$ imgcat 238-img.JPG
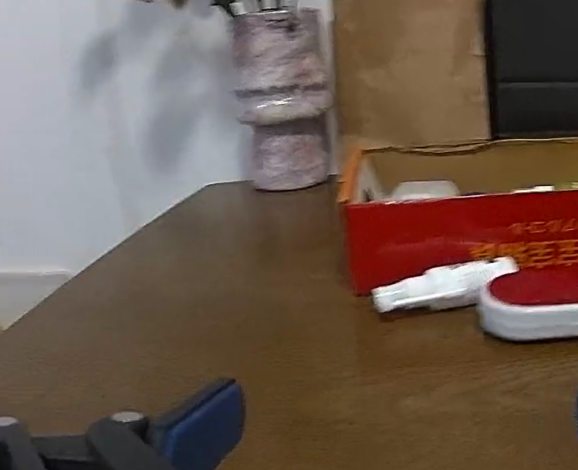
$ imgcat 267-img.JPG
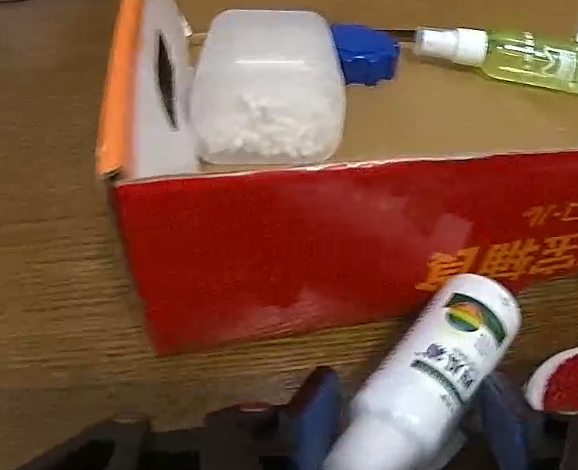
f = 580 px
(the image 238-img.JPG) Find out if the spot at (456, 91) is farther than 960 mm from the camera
no
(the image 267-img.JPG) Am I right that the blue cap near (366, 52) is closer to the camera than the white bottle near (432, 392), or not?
no
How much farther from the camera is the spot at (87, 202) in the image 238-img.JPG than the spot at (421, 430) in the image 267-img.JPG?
881 mm
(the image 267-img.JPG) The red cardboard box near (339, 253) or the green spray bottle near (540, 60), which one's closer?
the red cardboard box
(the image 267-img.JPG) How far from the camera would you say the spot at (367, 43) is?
315 mm
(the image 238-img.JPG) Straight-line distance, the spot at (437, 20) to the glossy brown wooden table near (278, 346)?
527 mm
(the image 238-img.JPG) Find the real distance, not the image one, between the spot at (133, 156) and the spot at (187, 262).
467 mm
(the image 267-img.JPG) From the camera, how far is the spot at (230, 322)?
174 mm
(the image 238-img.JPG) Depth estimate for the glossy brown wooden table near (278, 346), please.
367 mm
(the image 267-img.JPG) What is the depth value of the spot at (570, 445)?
82 mm
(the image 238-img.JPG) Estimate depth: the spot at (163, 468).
83 mm
